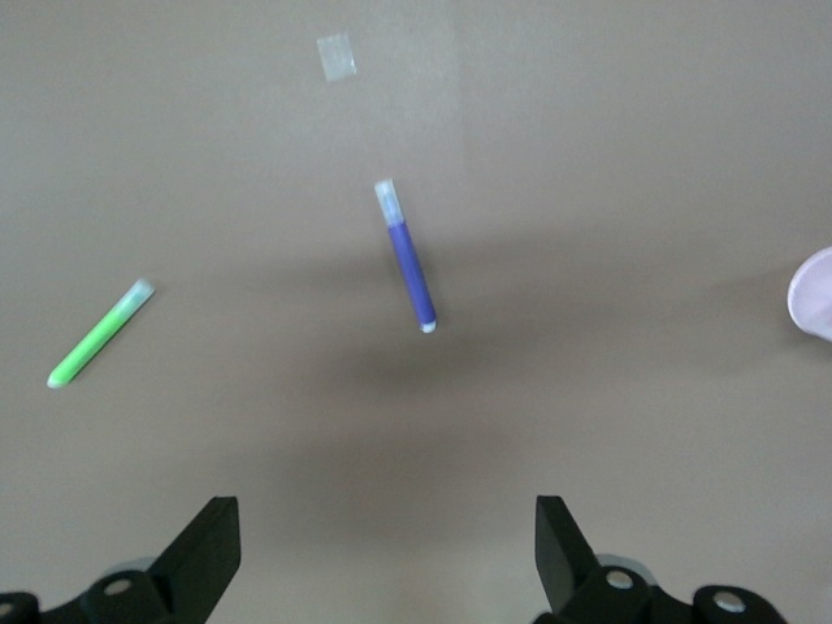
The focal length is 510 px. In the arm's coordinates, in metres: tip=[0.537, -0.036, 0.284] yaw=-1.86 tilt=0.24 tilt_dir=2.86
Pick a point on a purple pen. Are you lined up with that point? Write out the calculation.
Purple pen: pixel (408, 256)
Spot straight below the gripper: (406, 284)
Offset right in the picture ≈ 0.002 m
Offset up in the picture ≈ 0.024 m
Picture right, in the arm's axes = (cos(yaw), sin(yaw)) = (cos(-1.86), sin(-1.86)) = (-0.285, -0.958)
Picture up, in the arm's axes = (-sin(yaw), cos(yaw)) = (0.958, -0.285)
Move = offset right × picture right + offset up × picture up = 0.002 × (-0.285, -0.958) + 0.024 × (0.958, -0.285) = (0.022, -0.009) m
New position = tip + move = (0.537, -0.036) + (0.022, -0.009) = (0.559, -0.045) m
Length of the move = √(0.022² + (-0.009)²) = 0.024 m
Lined up (within 0.02 m)? 0.024 ≥ 0.02, so no
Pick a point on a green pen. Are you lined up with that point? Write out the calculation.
Green pen: pixel (98, 336)
Spot straight below the gripper: (406, 284)
Offset right in the picture ≈ -0.273 m
Offset up in the picture ≈ -0.042 m
Picture right, in the arm's axes = (cos(yaw), sin(yaw)) = (cos(-1.86), sin(-1.86)) = (-0.285, -0.958)
Picture up, in the arm's axes = (-sin(yaw), cos(yaw)) = (0.958, -0.285)
Move = offset right × picture right + offset up × picture up = -0.273 × (-0.285, -0.958) + (-0.042) × (0.958, -0.285) = (0.038, 0.274) m
New position = tip + move = (0.537, -0.036) + (0.038, 0.274) = (0.575, 0.238) m
Length of the move = √(0.038² + 0.274²) = 0.277 m
Lined up (within 0.02 m)? 0.277 ≥ 0.02, so no
